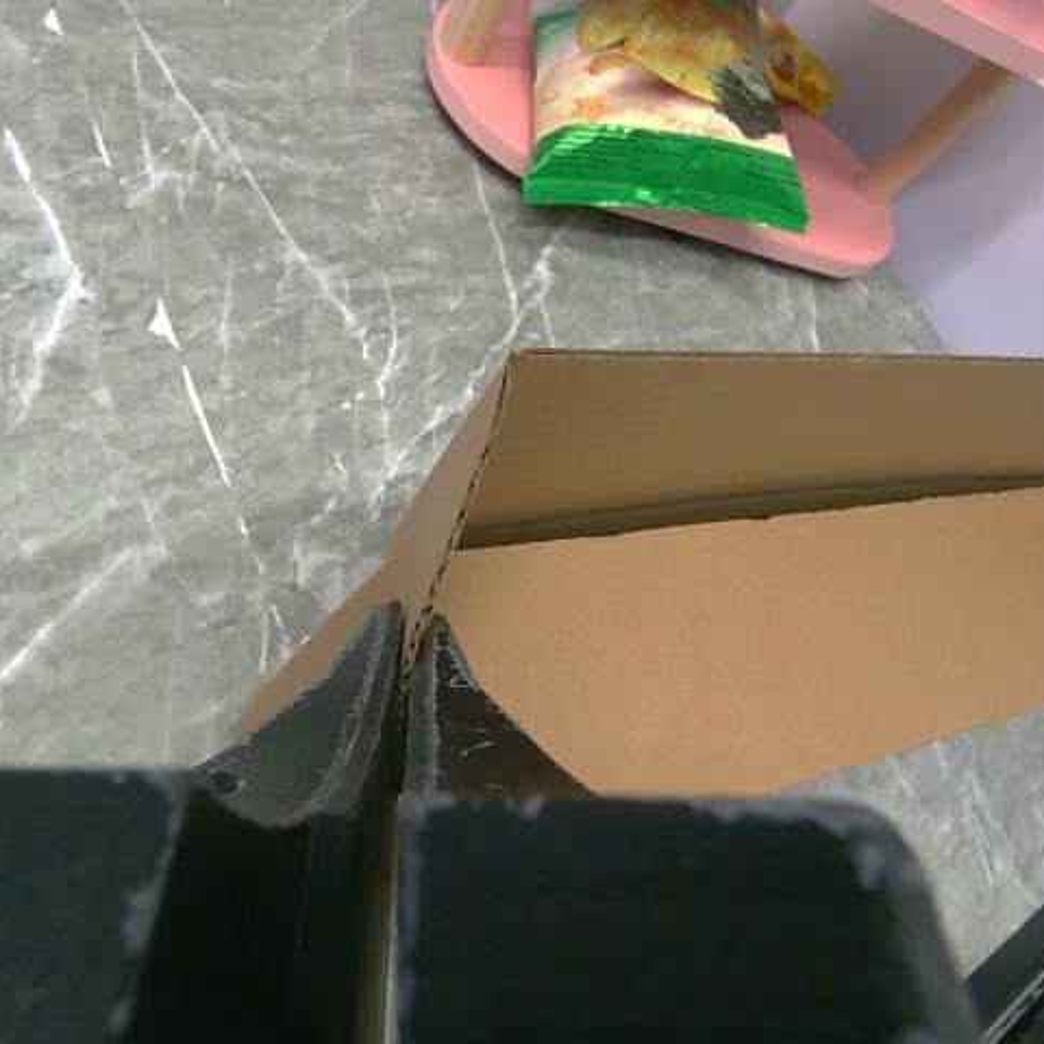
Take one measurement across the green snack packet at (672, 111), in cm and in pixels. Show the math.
Physical size ~ 14.2 cm
Endpoints: (535, 105), (776, 116)
Size in the image = sqrt((776 - 535)**2 + (116 - 105)**2) = 241 px
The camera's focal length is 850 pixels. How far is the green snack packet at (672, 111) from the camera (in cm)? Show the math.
Distance = focal length * physical size / size in the image = 850 * 14.2 / 241 = 50.1 cm
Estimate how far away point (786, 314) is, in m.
0.598
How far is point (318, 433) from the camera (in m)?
0.395
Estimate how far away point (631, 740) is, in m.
0.170
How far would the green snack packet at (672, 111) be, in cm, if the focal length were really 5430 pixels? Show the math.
Distance = focal length * physical size / size in the image = 5430 * 14.2 / 241 = 319.9 cm
